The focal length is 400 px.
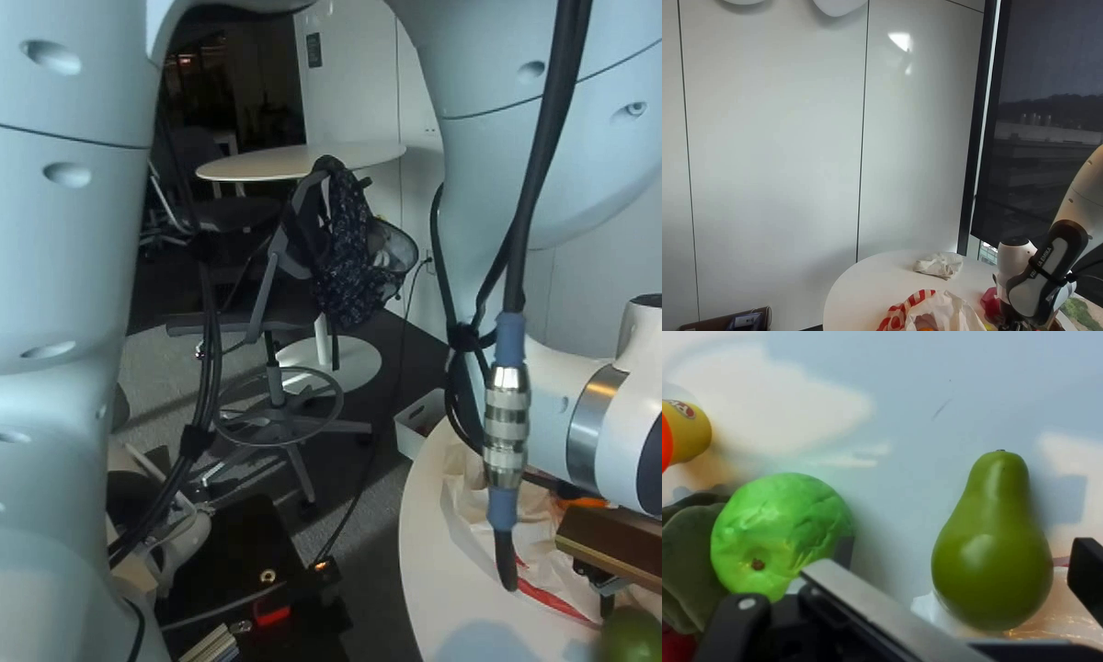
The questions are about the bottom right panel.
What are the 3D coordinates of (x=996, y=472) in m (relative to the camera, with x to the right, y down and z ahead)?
(0.059, -0.012, 0.207)

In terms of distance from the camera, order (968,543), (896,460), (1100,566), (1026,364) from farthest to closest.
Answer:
(896,460)
(1026,364)
(968,543)
(1100,566)

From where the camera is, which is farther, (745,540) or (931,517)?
(931,517)

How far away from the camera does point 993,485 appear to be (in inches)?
8.10

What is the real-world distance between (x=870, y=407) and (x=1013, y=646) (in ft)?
0.59

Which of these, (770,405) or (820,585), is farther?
(770,405)

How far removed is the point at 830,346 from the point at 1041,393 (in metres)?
0.13

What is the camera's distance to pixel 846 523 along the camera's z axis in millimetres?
231

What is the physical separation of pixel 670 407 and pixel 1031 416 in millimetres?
209

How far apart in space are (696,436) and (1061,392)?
21.8cm

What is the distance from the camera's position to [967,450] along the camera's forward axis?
24.2 cm

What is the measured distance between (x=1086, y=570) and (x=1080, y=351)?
133 millimetres

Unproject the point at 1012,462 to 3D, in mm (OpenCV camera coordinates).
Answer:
(68, -18, 208)

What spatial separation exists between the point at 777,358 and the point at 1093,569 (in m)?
0.21

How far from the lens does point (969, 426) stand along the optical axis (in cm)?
23.8

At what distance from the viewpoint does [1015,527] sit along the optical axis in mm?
196

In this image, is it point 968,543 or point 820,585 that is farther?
point 968,543

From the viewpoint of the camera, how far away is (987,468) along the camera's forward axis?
21.1 centimetres

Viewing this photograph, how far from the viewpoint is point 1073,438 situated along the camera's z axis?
230 mm

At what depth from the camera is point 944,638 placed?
85 mm

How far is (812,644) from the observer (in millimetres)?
113

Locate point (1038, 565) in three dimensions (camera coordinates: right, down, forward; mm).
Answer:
(77, 34, 196)

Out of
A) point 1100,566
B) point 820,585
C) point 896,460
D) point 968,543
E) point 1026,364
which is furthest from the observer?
point 896,460
